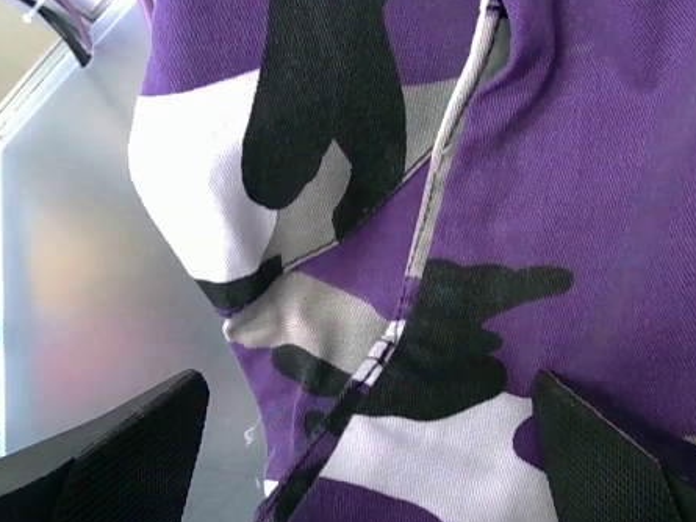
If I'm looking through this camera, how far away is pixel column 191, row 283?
The depth is 454 mm.
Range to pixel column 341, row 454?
The camera is 143 mm from pixel column 341, row 454.
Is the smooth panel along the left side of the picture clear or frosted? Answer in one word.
Frosted
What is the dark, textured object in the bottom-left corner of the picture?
It is one of the gripper's black fingers.
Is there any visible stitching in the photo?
Yes, along the seams.
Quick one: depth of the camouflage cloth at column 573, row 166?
Depth: 152 mm.
